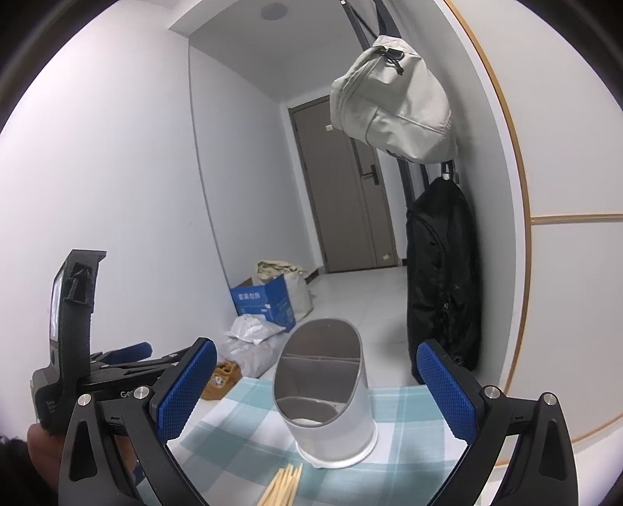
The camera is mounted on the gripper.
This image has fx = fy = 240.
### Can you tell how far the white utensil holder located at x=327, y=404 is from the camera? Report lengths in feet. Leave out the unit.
0.7

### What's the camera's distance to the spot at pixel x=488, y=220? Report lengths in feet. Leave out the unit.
1.0

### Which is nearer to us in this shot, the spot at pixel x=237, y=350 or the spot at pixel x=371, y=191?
spot at pixel x=237, y=350

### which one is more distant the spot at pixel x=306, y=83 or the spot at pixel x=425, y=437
spot at pixel x=306, y=83

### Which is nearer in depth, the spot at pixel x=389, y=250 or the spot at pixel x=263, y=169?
spot at pixel x=263, y=169

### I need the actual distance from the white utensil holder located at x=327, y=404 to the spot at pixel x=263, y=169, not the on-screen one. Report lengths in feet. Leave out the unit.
6.8

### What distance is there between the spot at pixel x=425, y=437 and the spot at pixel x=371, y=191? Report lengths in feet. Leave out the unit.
7.7

